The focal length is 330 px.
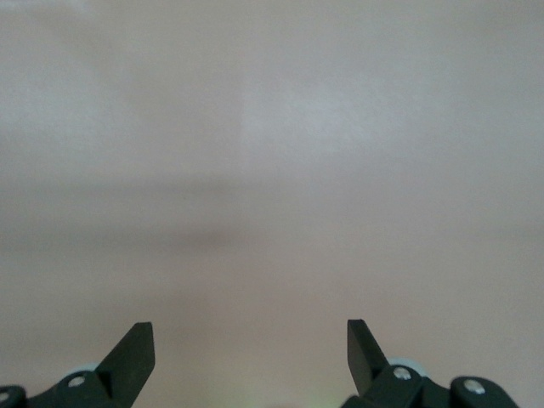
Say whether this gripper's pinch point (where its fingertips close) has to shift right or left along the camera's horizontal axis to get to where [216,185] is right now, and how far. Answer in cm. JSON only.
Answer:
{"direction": "left", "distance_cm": 10.0}

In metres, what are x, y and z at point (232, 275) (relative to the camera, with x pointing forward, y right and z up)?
(0.666, -0.084, -0.143)

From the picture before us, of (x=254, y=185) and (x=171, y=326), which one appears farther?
(x=171, y=326)

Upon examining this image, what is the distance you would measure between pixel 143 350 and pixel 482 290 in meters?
0.735

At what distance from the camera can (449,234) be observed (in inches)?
25.77

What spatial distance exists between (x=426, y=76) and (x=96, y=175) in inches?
25.39

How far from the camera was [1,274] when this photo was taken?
2.164 feet

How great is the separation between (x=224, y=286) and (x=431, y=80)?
56.0cm

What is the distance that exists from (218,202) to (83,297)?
34.5 cm

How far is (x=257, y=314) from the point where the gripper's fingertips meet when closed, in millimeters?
546

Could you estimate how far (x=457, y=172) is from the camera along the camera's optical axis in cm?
63.2

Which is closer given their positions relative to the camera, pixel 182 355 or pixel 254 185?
pixel 254 185

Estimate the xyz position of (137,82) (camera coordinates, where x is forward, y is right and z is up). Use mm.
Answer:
(596, -249, 223)

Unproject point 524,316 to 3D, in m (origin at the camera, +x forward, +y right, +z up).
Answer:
(0.689, 0.530, -0.235)

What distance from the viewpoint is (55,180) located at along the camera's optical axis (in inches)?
24.65

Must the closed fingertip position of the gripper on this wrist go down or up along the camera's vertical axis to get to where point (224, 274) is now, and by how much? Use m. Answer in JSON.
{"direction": "down", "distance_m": 0.081}

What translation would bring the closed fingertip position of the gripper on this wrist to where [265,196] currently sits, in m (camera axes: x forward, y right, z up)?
(0.473, -0.006, 0.076)

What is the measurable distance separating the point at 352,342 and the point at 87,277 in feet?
2.191

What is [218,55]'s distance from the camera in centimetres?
58.8

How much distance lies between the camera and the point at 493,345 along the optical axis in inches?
27.59

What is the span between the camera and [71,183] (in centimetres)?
62.8

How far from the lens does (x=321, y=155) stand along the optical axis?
2.046ft

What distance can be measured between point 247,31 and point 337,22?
0.159 meters

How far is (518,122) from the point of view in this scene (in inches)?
24.25
